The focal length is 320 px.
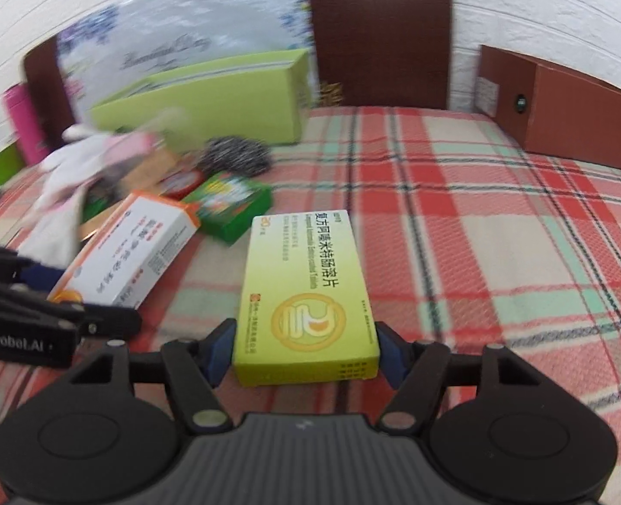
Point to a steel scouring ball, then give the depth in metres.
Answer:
(236,156), 0.286 metres

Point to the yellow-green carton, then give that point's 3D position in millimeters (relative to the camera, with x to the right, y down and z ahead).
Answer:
[305, 297], at (-2, 19, 139)

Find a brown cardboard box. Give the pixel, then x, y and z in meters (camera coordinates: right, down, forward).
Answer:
[562,110], at (0.296, -0.162, 0.260)

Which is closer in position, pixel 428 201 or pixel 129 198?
pixel 129 198

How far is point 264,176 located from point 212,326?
174mm

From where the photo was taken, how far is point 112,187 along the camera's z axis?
10.78 inches

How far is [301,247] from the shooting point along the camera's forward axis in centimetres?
16.2

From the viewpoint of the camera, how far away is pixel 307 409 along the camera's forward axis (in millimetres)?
140

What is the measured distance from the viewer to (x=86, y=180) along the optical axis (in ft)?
0.890

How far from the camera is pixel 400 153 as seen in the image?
1.047ft

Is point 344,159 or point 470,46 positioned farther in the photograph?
point 470,46

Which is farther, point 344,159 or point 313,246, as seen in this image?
point 344,159

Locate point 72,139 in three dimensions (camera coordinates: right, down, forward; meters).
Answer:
(-0.297, -0.140, 0.303)

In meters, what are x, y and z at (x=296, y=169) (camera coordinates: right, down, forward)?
(-0.014, -0.082, 0.312)

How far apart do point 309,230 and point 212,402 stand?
0.120 m

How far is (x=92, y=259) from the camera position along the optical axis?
0.576ft

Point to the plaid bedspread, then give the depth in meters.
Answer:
(476, 193), 0.261 meters

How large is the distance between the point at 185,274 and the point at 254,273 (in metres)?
0.088

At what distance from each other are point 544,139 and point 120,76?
658mm

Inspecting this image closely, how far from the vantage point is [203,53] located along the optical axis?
41.4 cm

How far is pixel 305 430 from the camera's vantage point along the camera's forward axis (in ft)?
0.179
